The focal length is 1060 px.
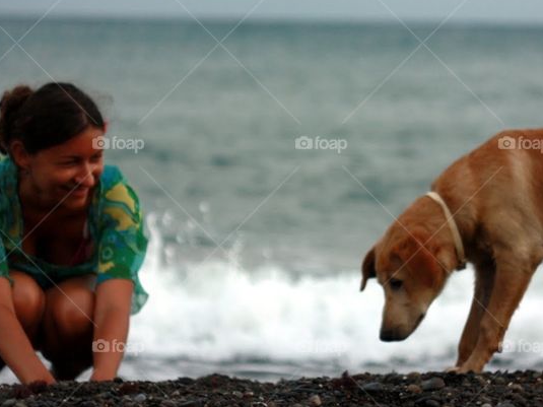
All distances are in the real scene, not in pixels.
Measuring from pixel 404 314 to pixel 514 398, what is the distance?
1.37 m

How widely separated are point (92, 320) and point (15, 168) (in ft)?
2.84

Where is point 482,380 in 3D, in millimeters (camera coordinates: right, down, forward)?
(986, 824, 4937)

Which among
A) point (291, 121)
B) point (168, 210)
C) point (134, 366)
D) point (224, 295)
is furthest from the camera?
point (291, 121)

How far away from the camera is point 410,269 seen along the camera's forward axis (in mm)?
5806

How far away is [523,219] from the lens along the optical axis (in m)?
5.99

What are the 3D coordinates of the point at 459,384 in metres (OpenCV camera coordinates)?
(0.85, 0.82, 4.82)

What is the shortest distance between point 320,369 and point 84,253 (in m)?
2.91

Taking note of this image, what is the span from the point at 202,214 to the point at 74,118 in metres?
8.92

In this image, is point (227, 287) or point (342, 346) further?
point (227, 287)

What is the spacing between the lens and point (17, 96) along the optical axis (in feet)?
17.4

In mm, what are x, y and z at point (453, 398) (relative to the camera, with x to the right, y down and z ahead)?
(777, 832, 4524)

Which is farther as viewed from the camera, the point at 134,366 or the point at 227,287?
the point at 227,287

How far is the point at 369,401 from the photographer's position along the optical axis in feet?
14.8

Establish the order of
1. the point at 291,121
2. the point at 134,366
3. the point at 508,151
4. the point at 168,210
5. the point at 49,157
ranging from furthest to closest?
the point at 291,121 > the point at 168,210 > the point at 134,366 > the point at 508,151 > the point at 49,157

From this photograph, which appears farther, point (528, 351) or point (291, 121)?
point (291, 121)

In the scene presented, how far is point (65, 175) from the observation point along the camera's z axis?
200 inches

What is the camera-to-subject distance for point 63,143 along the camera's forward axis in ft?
16.5

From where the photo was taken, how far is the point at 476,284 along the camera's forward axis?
6.38m

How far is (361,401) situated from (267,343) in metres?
4.53

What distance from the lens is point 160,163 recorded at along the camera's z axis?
16372 mm

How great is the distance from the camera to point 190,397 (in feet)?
15.1

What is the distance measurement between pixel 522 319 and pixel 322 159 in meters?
6.98
